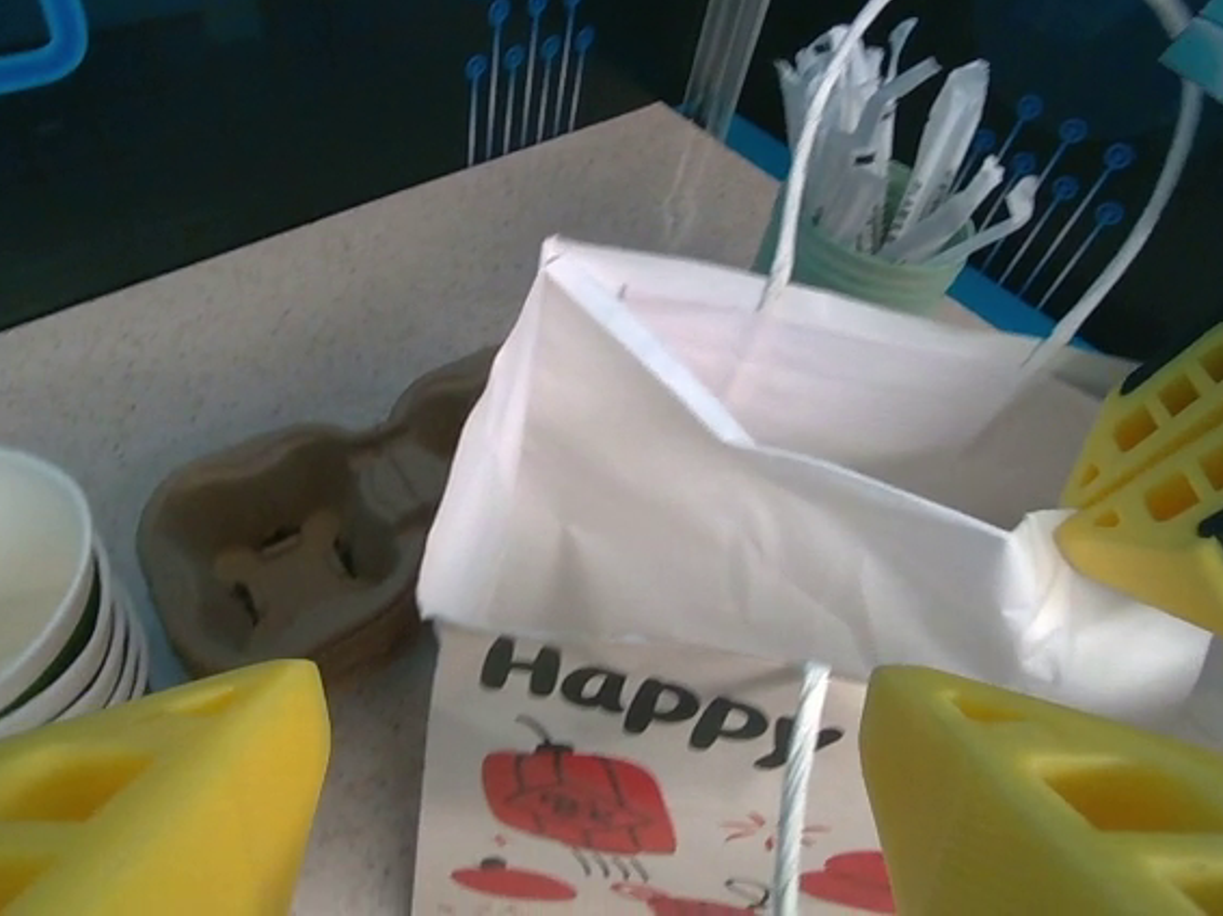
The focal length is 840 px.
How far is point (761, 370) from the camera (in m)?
0.23
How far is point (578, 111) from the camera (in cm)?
73.8
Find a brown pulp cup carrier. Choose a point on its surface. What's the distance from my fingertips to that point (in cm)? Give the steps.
Where the fingertips would meet: pixel (592, 705), depth ≈ 9.3 cm
Brown pulp cup carrier: pixel (292, 551), depth ≈ 37.9 cm
Ahead = object depth - fingertip depth = 37.9 - 9.3 = 28.6 cm
Right of the fingertips ≈ -13.2 cm
Down from the fingertips ≈ 3.6 cm
Straight-line distance = sqrt(ahead^2 + right^2 + down^2) = sqrt(28.6^2 + (-13.2)^2 + 3.6^2) = 31.7 cm
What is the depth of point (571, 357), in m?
0.21
